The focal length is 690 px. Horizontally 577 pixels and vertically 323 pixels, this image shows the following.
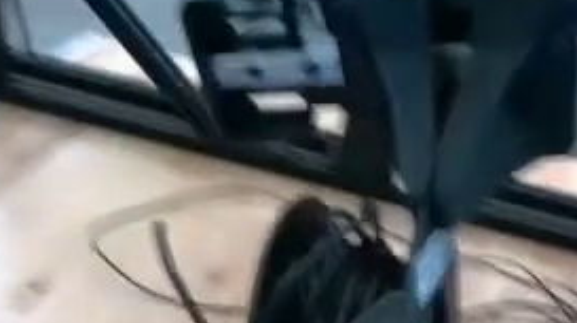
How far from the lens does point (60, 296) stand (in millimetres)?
508

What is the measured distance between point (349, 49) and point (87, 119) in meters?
0.52

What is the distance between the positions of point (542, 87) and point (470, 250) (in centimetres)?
41.8

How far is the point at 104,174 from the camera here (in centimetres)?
63.7

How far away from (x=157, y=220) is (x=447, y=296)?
1.519 ft

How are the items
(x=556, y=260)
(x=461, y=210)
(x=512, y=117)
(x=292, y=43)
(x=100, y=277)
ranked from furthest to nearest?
1. (x=556, y=260)
2. (x=100, y=277)
3. (x=292, y=43)
4. (x=512, y=117)
5. (x=461, y=210)

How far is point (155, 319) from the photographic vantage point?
0.50 meters

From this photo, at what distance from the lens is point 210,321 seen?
0.50m

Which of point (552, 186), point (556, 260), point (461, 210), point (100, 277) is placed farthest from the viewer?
point (552, 186)

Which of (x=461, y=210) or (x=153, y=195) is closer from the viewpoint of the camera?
(x=461, y=210)

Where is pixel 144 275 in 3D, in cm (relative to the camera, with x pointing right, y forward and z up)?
(-10.2, 53.3, -8.5)

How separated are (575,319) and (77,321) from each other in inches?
14.77

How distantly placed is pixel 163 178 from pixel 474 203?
0.50m

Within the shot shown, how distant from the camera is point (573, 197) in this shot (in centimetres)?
65.1

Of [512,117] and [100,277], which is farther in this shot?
[100,277]

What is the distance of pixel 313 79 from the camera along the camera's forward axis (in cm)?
23.9

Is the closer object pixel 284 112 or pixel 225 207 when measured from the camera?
pixel 284 112

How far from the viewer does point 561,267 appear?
58.2 cm

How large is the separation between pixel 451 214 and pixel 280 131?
4.53 inches

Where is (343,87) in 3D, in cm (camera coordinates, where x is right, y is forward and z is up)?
(2.0, 23.6, 2.5)

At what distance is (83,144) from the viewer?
67.2 centimetres

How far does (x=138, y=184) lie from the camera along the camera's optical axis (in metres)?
0.63

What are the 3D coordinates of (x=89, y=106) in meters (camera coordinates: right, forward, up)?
(-0.180, 0.701, 0.050)
